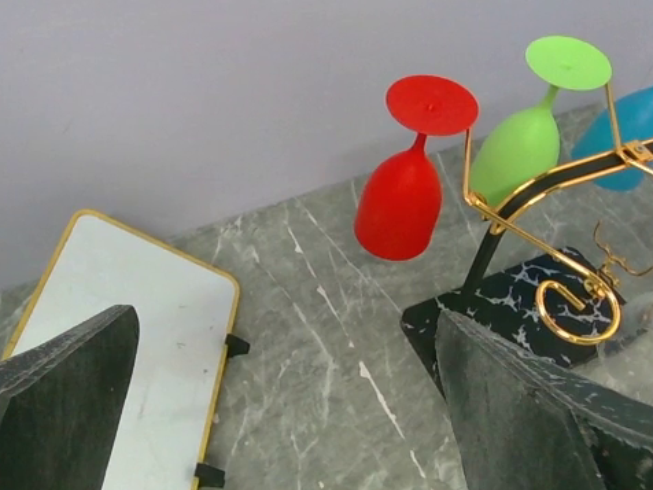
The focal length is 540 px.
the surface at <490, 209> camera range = 411 millimetres
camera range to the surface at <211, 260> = 713 millimetres
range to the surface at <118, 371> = 128 millimetres
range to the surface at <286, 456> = 559 millimetres
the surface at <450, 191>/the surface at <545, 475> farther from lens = The surface at <450, 191>
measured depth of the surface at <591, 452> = 75 millimetres
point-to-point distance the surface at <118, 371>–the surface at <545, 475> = 96 millimetres
